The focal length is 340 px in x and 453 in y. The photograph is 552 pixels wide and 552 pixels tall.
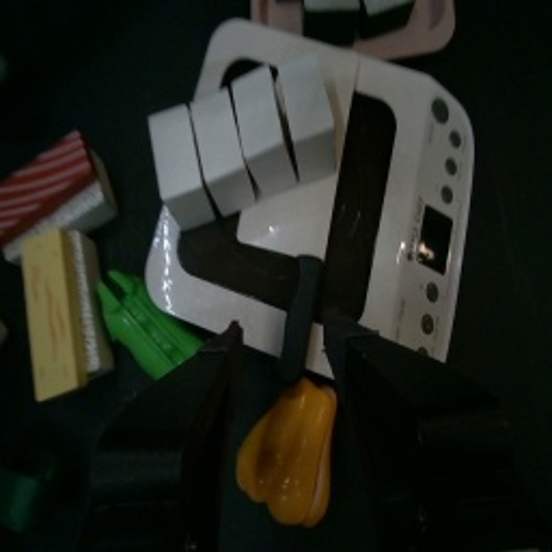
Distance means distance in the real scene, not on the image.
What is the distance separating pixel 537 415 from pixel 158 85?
0.333 meters

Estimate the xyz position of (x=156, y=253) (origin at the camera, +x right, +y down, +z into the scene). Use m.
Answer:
(-0.079, -0.012, 0.221)

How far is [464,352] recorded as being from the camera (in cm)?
23.0

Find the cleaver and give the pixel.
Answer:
(346, 205)

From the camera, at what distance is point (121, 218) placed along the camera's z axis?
25.6cm

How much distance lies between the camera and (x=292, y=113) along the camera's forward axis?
0.195 m

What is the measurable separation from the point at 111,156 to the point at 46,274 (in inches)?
3.39

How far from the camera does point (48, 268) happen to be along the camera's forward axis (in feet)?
0.725

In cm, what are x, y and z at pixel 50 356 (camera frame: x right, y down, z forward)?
(-14.3, 3.7, 21.2)

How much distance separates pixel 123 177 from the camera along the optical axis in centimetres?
26.1

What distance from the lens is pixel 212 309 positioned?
21.4 centimetres

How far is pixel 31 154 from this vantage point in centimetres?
26.9

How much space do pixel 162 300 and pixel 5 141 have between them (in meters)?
0.185

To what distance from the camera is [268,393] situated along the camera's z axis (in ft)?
0.751

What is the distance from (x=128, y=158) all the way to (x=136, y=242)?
5.3 centimetres
